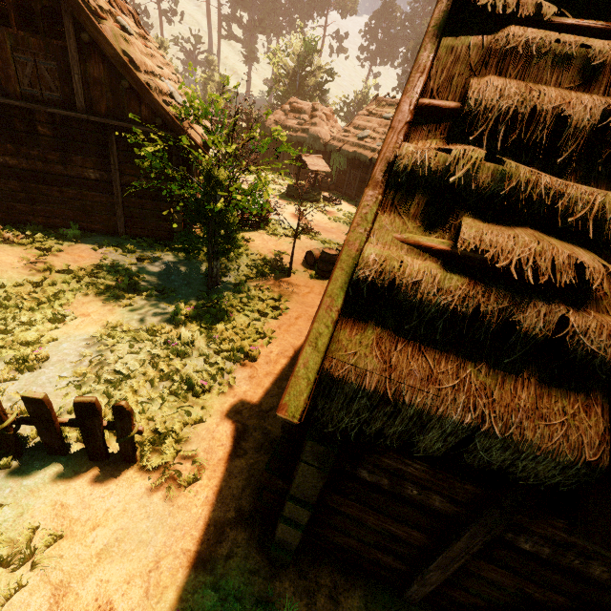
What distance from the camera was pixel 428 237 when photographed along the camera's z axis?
248cm

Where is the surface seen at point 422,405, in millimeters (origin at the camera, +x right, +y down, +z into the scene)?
(823, 702, 2150)

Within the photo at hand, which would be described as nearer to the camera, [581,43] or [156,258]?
[581,43]

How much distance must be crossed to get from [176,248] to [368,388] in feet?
27.9

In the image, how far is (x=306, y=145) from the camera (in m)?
27.6

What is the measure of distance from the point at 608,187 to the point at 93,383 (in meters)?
7.68

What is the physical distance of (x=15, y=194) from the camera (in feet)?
32.6

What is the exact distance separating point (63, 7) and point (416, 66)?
1055 centimetres

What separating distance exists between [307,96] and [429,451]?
45.7m

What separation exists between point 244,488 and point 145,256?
27.7 feet

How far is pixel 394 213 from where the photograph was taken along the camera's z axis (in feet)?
8.71

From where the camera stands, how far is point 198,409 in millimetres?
5770

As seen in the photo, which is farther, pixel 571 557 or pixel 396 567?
pixel 396 567

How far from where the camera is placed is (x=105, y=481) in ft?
14.6

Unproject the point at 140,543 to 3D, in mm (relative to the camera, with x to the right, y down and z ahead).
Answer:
(-2117, 3062, 3928)

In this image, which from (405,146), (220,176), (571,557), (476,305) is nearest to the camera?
(476,305)

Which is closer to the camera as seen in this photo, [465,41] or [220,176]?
[465,41]

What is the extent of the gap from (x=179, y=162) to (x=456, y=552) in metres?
11.6

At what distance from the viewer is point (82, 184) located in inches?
400

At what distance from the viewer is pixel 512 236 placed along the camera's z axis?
2.25 meters

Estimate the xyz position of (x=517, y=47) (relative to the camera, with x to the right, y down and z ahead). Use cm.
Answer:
(197, -239, 283)

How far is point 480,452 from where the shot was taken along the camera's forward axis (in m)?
2.16

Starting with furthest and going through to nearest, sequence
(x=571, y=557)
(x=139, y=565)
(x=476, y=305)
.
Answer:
(x=139, y=565), (x=571, y=557), (x=476, y=305)
